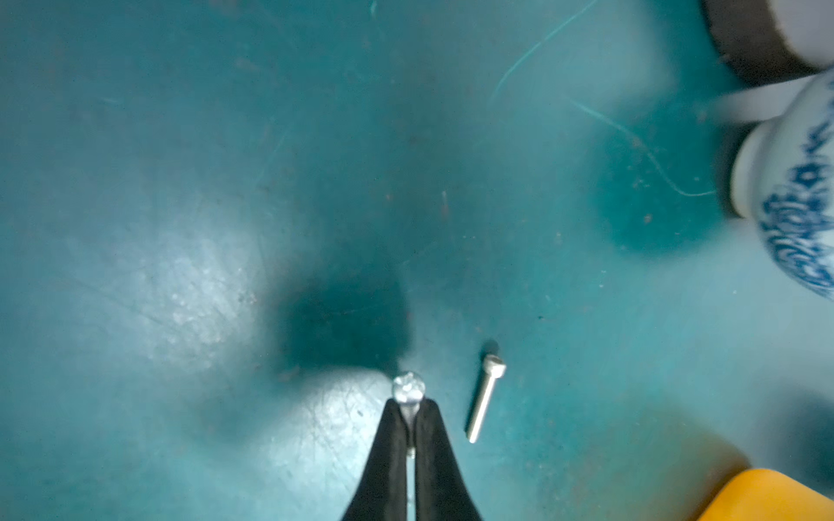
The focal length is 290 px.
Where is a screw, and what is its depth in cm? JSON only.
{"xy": [493, 364], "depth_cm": 11.5}
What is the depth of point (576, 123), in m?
0.112
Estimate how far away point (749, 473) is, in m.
0.189
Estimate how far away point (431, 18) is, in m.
0.089
